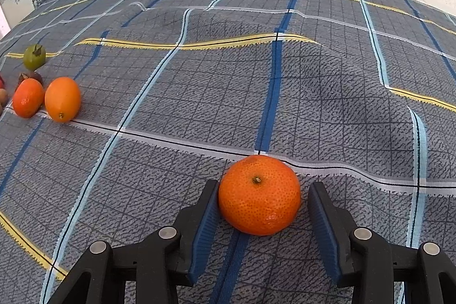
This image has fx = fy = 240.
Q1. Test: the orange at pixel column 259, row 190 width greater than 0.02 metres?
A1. Yes.

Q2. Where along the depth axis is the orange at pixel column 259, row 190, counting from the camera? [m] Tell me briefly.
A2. Maybe 0.100 metres.

